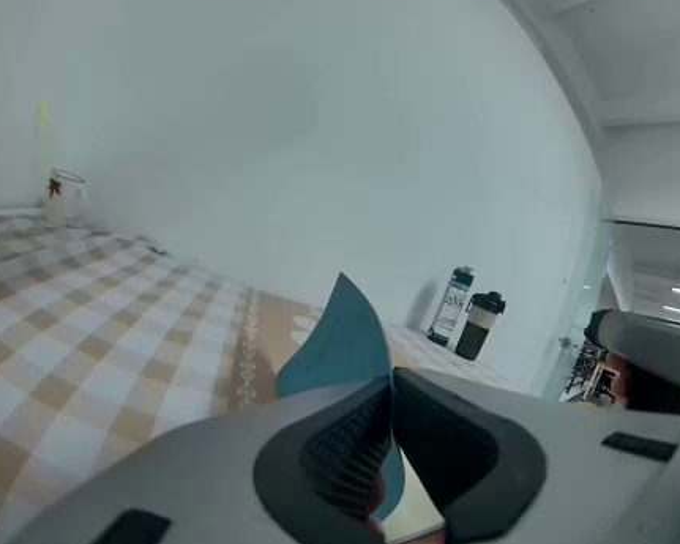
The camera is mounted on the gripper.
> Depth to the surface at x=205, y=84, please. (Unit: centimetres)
around 43.8 cm
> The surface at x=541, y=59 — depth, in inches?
around 28.0 in
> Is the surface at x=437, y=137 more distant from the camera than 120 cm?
no
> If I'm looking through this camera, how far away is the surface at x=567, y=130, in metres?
around 0.886 m
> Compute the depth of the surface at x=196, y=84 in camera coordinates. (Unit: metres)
around 0.431 m
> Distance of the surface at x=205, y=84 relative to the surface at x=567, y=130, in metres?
around 1.805 m
